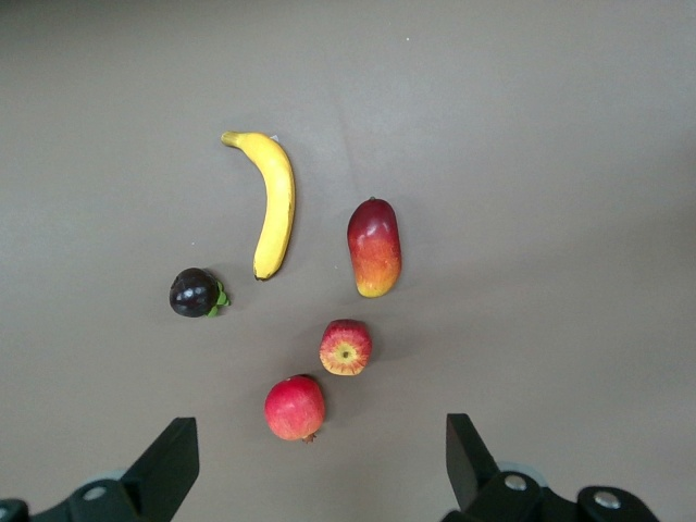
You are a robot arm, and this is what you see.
- Is the breadth of the small red apple at (346, 343) smaller than 0.03 meters? Return a boolean.
- false
- please estimate depth for the banana at (266, 154)
Answer in a sentence.
- It's roughly 0.513 meters from the lens.
- Judging from the image, how far is the small red apple at (346, 343) from the banana at (266, 154)? Tell me briefly.
- Close to 0.248 meters.
- The small red apple at (346, 343) — depth? Tell me briefly.
- Roughly 0.511 meters.
